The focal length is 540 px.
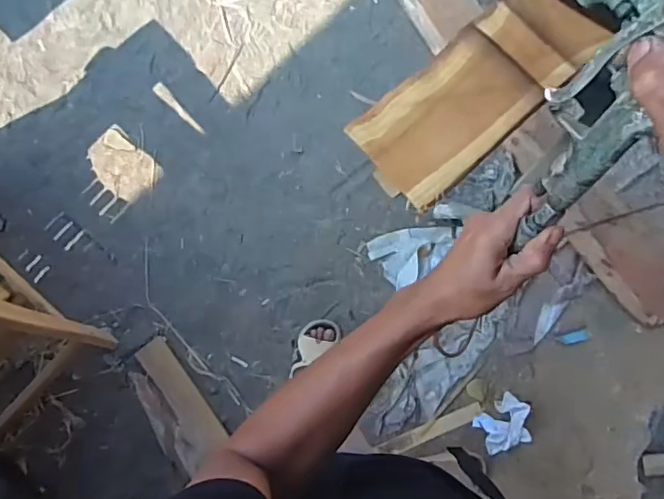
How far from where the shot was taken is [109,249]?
1.456 m

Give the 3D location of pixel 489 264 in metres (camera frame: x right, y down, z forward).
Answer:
(0.126, 0.013, 0.434)

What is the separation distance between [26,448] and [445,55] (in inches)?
51.77

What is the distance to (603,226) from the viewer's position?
143.2 cm

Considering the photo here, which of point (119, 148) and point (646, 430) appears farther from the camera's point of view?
point (119, 148)

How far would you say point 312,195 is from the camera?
4.877ft

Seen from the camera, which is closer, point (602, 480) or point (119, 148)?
point (602, 480)

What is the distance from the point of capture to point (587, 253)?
1450mm

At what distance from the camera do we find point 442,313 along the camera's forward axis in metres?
0.454

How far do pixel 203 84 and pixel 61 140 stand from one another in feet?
1.344

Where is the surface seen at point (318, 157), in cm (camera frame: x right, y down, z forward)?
(-3.7, -24.8, 149.8)

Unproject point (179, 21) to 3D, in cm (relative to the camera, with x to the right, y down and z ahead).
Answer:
(-41.8, -62.0, 151.9)

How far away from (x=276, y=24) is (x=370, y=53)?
0.272m

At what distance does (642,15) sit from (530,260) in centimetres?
18.1

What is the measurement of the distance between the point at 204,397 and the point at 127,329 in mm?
269

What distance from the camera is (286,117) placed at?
151.0 centimetres

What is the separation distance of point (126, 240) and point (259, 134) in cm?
46.3

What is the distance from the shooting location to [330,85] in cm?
153.8

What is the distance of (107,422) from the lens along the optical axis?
4.563ft

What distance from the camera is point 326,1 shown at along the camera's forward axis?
1542 millimetres
